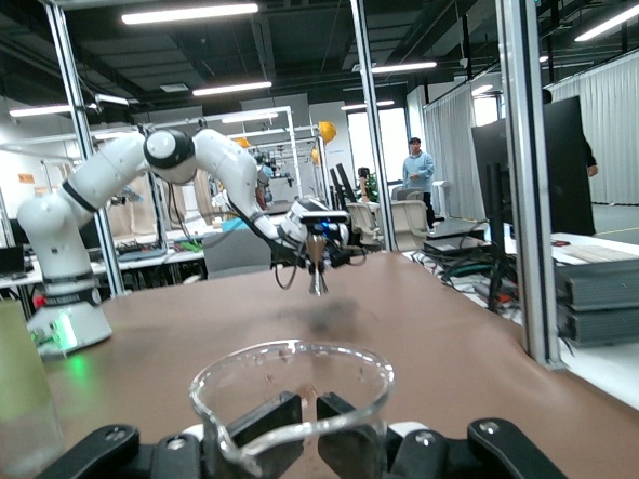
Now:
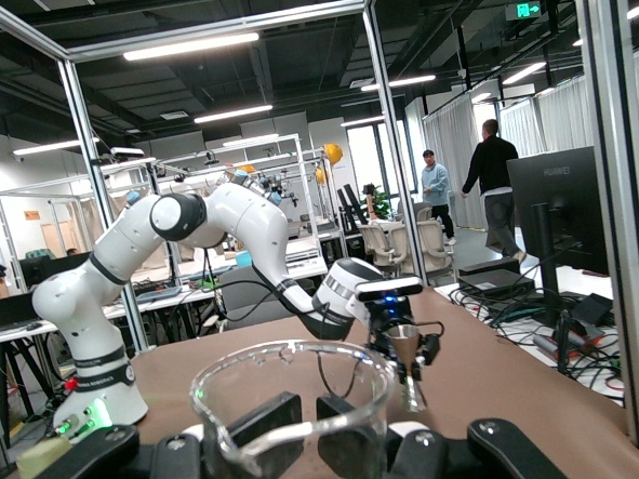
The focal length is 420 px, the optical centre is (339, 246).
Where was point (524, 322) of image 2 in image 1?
[473, 277]
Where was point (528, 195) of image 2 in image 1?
[487, 159]
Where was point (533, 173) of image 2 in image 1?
[491, 137]
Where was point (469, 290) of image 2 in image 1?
[431, 251]
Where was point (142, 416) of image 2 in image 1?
[105, 337]
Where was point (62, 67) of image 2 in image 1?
[50, 13]
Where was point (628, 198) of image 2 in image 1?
[525, 123]
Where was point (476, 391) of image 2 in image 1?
[409, 323]
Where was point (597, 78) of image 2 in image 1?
[504, 13]
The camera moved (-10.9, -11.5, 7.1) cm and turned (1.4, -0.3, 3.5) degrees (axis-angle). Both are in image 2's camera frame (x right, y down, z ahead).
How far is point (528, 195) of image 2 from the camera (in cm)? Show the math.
In image 1: (487, 159)
Lens distortion: small
With the camera's turn undone = (487, 159) rotated by (-1.4, 0.3, -3.5) degrees = (483, 161)
Shift in x = 483 - 528 = -45 px
Pixels from centre = 483 - 339 = 144 px
Depth = (focal length * move right - pixels from centre * move ahead) / shift = (420 * (-10.9) - 144 * 7.1) / (-45) = (-4578 - 1022.4) / (-45) = -5600.4 / (-45) = 124.5 cm
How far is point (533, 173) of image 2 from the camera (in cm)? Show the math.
In image 1: (491, 137)
Lens distortion: small
With the camera's turn undone = (491, 137) rotated by (-1.4, 0.3, -3.5) degrees = (486, 139)
Shift in x = 486 - 533 = -47 px
Pixels from centre = 486 - 339 = 147 px
Depth = (focal length * move right - pixels from centre * move ahead) / shift = (420 * (-10.9) - 147 * 7.1) / (-47) = (-4578 - 1043.7) / (-47) = -5621.7 / (-47) = 119.6 cm
